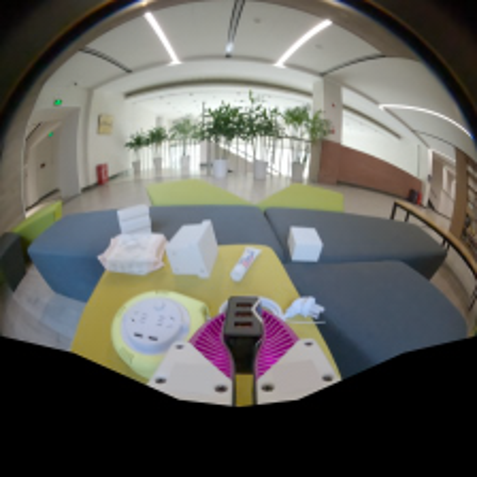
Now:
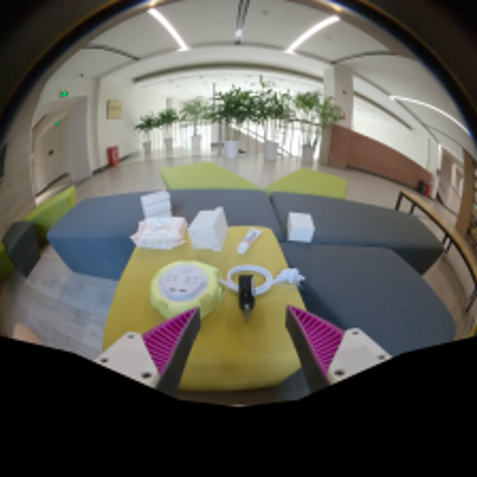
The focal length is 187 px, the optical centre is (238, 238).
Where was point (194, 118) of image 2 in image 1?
[184, 137]
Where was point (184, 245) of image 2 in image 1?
[161, 270]
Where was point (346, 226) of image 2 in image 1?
[352, 240]
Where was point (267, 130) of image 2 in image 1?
[256, 149]
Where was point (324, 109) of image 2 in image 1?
[314, 124]
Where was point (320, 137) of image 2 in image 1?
[309, 153]
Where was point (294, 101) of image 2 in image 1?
[284, 116]
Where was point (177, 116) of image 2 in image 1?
[167, 134]
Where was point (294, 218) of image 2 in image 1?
[297, 233]
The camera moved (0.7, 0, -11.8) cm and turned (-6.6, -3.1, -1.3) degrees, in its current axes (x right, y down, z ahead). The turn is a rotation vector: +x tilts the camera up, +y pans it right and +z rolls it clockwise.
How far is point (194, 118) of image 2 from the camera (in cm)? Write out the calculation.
In image 1: (184, 137)
Lens distortion: too large to triangulate
Depth ≈ 494.5 cm
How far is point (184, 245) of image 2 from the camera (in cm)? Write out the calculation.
In image 1: (161, 270)
Lens distortion: too large to triangulate
Depth ≈ 49.6 cm
